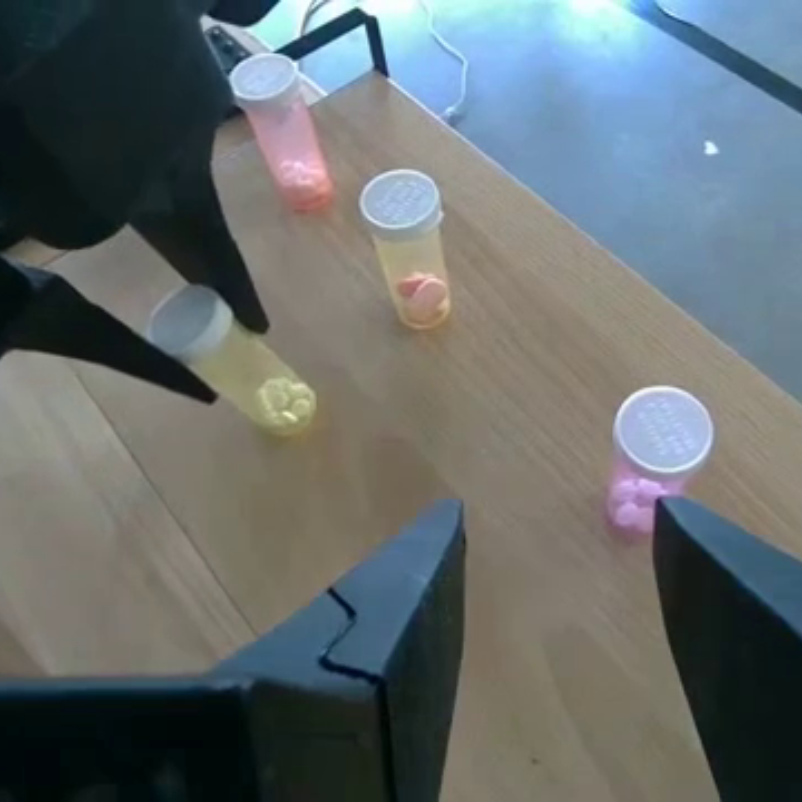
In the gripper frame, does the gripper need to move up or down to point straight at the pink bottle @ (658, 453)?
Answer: Down
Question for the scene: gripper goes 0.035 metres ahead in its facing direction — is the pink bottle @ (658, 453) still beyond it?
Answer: Yes
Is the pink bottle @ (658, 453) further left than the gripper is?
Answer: No
